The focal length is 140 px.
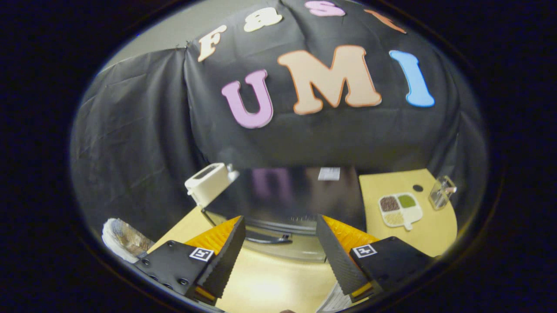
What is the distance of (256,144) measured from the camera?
72.9 centimetres

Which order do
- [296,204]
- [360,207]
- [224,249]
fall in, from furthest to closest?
[296,204]
[360,207]
[224,249]

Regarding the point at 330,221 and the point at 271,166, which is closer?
the point at 330,221

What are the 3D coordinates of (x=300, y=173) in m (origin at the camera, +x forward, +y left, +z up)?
(0.339, -0.046, -0.031)

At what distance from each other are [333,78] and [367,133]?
280 millimetres

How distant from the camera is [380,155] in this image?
1.646 ft

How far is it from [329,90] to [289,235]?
537 millimetres

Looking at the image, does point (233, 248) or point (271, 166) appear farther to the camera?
point (271, 166)

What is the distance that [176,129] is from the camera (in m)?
0.669

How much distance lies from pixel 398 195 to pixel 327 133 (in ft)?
1.307

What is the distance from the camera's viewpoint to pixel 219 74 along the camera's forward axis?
571 millimetres

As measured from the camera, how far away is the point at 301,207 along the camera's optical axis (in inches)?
9.14

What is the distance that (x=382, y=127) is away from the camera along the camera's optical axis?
0.443 metres

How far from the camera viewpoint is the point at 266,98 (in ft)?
1.881

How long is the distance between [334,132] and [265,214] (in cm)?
46.5

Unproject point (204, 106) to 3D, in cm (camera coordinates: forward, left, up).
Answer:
(70.8, 46.6, 38.3)

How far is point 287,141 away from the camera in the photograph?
2.147ft

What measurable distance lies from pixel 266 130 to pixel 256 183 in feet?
1.322

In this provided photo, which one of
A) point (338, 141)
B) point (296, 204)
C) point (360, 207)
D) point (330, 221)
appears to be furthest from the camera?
point (338, 141)

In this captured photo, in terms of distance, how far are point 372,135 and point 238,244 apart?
0.587 meters

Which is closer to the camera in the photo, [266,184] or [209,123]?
[266,184]

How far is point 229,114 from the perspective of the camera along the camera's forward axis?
68.8 centimetres

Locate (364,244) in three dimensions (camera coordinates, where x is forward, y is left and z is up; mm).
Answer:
(73, -59, -68)
